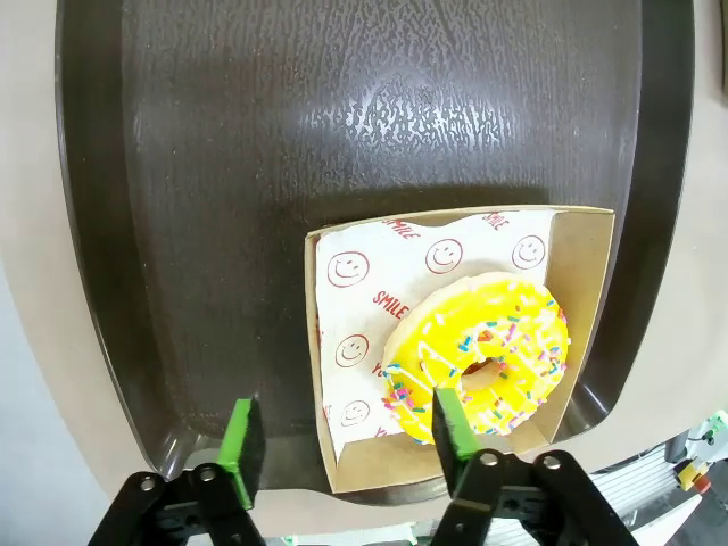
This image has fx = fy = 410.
camera range to the yellow donut at (489, 354) = 6.7 inches
further back: the point at (221, 166) or the point at (627, 191) = the point at (627, 191)
the point at (365, 157)/the point at (469, 514) farther from lens = the point at (365, 157)
lens-to-point at (563, 297) distance = 7.5 inches
